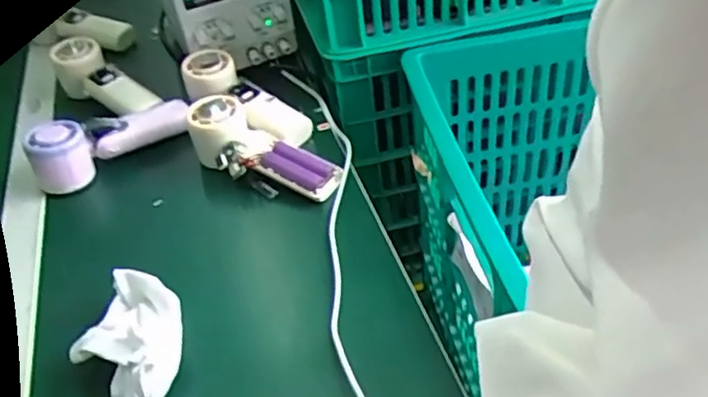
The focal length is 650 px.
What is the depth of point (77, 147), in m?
0.647
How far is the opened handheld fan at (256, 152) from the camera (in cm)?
63.1
